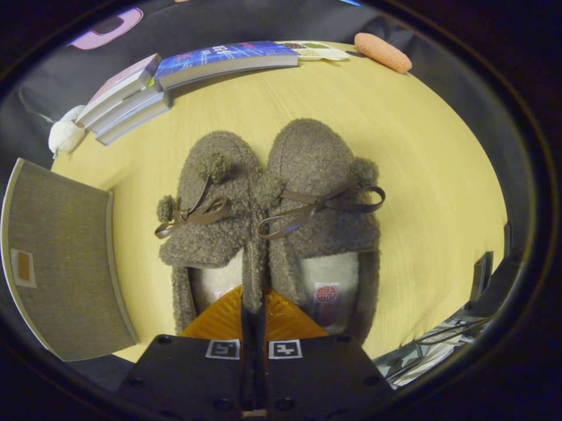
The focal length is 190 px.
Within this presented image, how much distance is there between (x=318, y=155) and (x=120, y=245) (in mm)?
265

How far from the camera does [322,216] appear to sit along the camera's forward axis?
109 millimetres

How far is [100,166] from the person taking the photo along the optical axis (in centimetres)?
22.8

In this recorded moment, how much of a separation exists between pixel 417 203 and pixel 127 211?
368 millimetres

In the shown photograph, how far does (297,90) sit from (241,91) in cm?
8.9

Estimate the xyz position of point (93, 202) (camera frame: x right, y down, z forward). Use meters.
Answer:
(-0.251, -0.017, 0.168)

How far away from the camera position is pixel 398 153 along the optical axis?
204 millimetres

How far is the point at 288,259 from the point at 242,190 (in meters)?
0.06

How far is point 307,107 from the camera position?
230 millimetres

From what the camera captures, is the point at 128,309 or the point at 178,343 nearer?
the point at 178,343

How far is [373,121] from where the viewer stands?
22.0 centimetres

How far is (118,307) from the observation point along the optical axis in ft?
0.51

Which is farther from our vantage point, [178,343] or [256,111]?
[256,111]

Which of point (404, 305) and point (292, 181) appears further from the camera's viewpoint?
point (404, 305)

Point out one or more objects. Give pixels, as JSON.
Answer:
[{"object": "pale wooden table", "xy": [433, 175]}, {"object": "blue book", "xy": [222, 58]}, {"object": "grey fabric storage box", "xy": [58, 257]}]

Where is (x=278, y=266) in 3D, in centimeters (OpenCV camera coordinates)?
(-0.1, 4.1, 11.9)

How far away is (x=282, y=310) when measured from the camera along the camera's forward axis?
100 mm

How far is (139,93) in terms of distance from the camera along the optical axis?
0.19 metres
